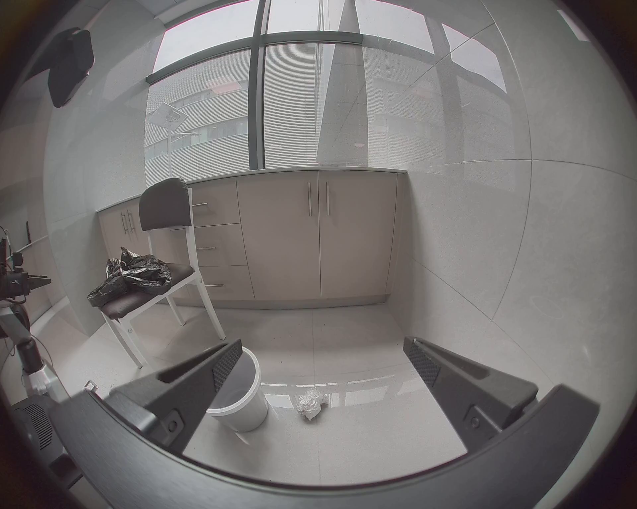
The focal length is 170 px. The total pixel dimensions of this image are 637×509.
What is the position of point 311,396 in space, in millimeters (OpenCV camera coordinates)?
(-25, 479, 476)

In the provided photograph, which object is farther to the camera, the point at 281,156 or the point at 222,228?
the point at 281,156

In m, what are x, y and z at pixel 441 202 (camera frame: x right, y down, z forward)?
(0.433, -0.181, 0.510)

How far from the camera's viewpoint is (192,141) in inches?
38.95

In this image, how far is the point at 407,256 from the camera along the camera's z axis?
0.773 m

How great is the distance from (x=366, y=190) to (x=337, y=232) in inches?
9.59

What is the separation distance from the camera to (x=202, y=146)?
1016mm

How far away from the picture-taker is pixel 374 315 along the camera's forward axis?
0.959 metres

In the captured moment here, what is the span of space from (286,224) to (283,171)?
0.244 metres

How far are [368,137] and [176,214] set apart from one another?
1306 millimetres

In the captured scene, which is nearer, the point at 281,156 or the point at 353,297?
the point at 353,297

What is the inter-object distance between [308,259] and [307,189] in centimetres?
34.1

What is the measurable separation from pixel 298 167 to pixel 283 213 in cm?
21.7

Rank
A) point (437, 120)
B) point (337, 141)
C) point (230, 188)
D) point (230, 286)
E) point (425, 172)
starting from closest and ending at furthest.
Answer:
point (437, 120) < point (425, 172) < point (230, 188) < point (230, 286) < point (337, 141)

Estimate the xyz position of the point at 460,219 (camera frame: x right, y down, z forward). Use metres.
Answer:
(0.439, -0.107, 0.429)

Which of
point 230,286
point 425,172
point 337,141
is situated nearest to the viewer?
point 425,172

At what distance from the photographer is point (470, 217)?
39.1 centimetres

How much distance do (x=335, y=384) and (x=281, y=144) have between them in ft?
4.746

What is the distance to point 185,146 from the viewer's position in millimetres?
1001

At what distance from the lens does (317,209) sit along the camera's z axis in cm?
77.5

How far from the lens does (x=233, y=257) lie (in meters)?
0.841

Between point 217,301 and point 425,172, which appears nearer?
point 425,172

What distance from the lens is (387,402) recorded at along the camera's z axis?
481mm
